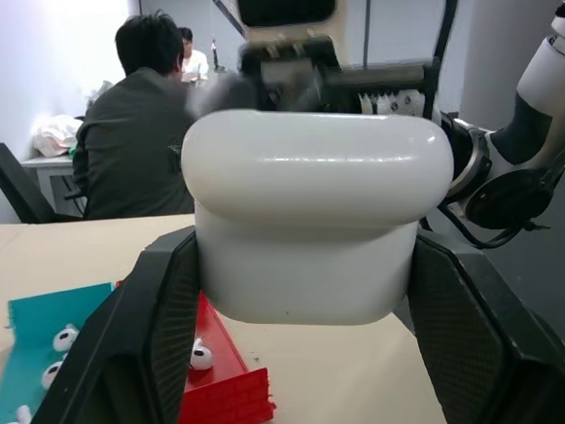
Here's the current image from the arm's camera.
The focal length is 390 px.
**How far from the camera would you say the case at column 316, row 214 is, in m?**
0.075 metres

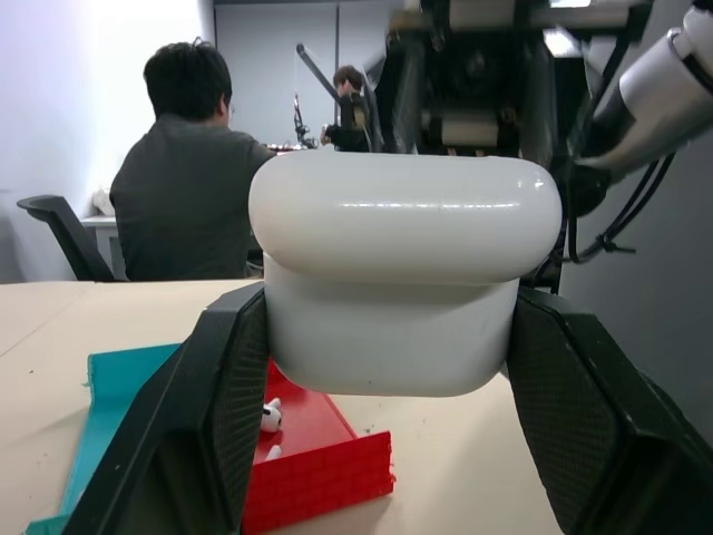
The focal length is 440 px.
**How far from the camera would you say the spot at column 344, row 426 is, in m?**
0.287 metres

